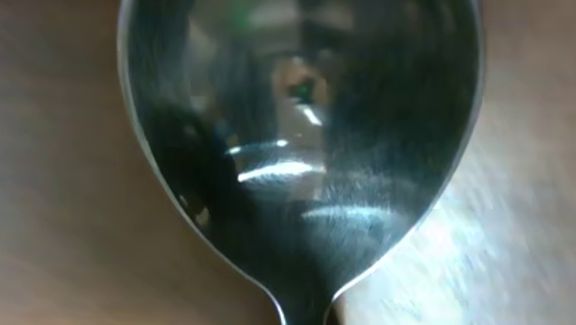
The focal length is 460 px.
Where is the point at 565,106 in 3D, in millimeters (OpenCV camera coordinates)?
(41, -8, 67)

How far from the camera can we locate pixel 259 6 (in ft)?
0.207

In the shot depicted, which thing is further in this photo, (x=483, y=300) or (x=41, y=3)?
(x=483, y=300)

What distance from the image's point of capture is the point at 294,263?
0.080 m

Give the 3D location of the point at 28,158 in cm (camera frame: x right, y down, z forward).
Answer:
(-4.2, 0.0, 7.4)

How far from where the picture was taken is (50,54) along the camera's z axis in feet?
0.218

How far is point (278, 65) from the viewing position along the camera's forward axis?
2.63 inches

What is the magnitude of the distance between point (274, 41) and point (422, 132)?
0.085 ft

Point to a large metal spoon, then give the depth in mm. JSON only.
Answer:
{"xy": [301, 123], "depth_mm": 70}

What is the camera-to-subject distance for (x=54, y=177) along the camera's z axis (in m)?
0.076

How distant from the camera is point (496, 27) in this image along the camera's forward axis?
0.206ft

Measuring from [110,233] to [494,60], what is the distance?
68 millimetres

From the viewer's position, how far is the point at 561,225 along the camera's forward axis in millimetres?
77

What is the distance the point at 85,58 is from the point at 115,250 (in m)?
0.035

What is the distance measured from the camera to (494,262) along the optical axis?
0.081 m
